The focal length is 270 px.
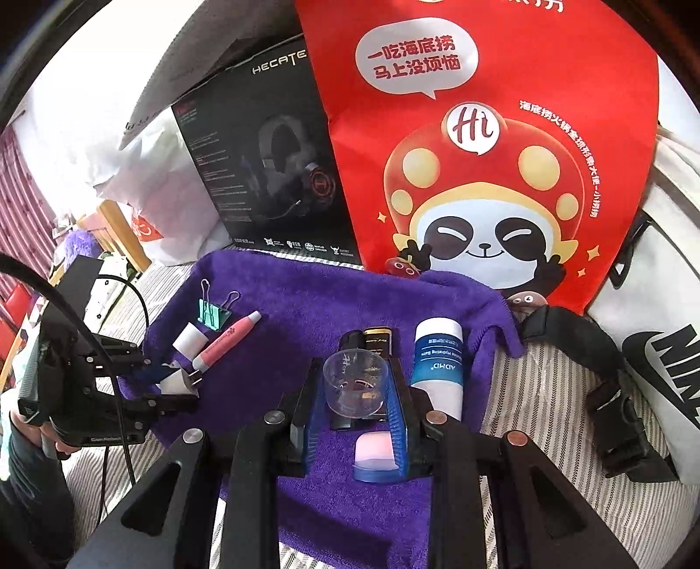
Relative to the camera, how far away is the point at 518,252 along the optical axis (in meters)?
0.171

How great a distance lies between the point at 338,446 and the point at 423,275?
148 millimetres

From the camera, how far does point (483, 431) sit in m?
0.160

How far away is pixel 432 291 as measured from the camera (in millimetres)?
204

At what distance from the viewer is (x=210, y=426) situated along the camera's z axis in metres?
0.193

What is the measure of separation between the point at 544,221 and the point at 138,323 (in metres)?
0.502

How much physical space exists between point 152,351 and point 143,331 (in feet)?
0.346

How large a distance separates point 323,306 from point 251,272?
9.7 centimetres

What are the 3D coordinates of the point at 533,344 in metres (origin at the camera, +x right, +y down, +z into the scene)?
(0.152, 0.040, 0.192)

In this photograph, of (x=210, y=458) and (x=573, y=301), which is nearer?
(x=210, y=458)

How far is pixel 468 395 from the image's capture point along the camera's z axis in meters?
0.153

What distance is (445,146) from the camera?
0.471 ft

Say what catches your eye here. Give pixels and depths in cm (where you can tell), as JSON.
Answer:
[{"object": "black box", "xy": [377, 338], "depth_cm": 21.2}, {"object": "blue-and-white bottle", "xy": [438, 363], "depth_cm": 16.3}, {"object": "small clear cup", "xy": [355, 382]}]

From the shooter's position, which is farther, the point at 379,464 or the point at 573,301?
the point at 573,301

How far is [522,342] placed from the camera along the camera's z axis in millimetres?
182

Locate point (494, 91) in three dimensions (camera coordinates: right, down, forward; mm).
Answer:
(78, -117, 104)

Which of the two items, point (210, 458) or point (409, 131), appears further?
point (409, 131)

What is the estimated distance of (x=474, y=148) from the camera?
135 millimetres
